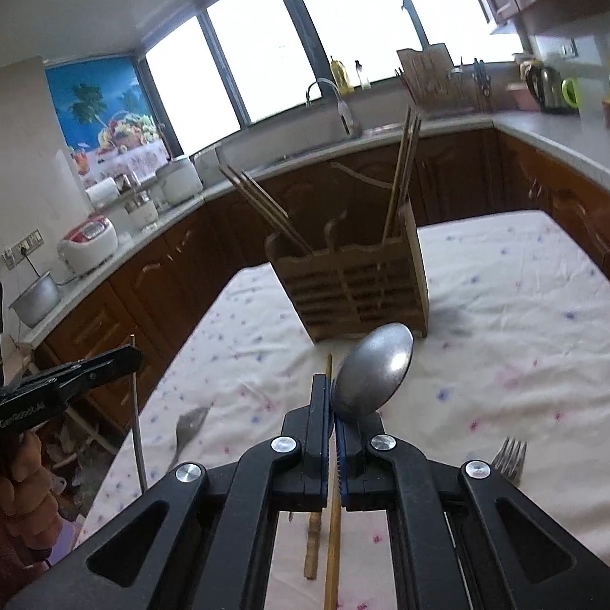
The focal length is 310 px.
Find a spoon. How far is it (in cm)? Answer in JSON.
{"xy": [374, 367], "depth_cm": 8.9}
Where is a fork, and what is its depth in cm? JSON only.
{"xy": [508, 462], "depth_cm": 15.6}
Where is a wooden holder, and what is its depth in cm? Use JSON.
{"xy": [344, 291], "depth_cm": 28.5}
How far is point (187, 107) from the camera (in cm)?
157.0
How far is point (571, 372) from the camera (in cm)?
18.7
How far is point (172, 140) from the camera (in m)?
1.701
